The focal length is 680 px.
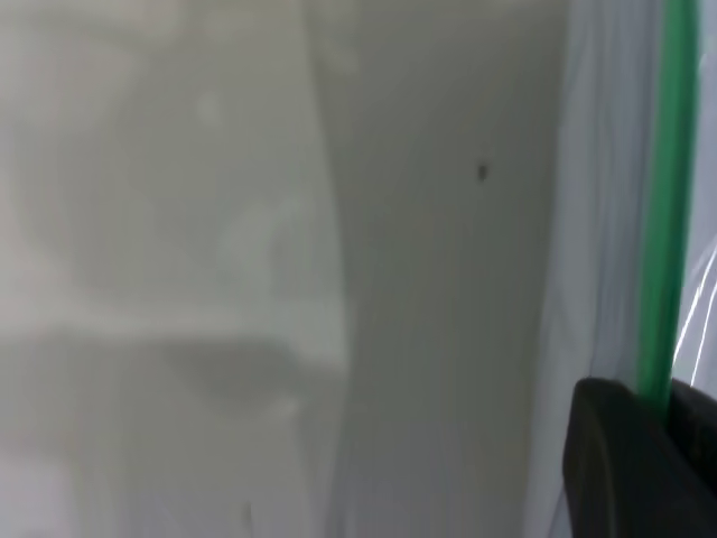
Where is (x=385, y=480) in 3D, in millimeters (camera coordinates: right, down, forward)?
(7, 67, 227)

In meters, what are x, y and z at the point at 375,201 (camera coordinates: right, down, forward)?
(0.003, -0.027, 0.239)

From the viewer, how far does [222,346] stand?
8.41 inches

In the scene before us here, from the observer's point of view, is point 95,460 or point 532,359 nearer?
point 95,460

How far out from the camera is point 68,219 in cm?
20.7

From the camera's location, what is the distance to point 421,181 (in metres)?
0.247

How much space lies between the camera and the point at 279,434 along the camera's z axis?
0.707 feet

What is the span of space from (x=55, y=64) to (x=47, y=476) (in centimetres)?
12.4

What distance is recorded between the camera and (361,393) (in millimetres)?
226

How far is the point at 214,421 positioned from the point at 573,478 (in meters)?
0.125

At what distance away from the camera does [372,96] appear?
0.246 meters

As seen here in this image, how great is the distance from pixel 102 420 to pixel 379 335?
0.089 meters

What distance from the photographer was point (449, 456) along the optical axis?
0.771ft

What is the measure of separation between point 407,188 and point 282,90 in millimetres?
55

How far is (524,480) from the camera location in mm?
243

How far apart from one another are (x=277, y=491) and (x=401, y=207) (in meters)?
0.103

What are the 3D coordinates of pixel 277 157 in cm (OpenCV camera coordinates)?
(-3.0, -4.0, 23.1)

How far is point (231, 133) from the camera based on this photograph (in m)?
0.228

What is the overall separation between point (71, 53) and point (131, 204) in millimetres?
51
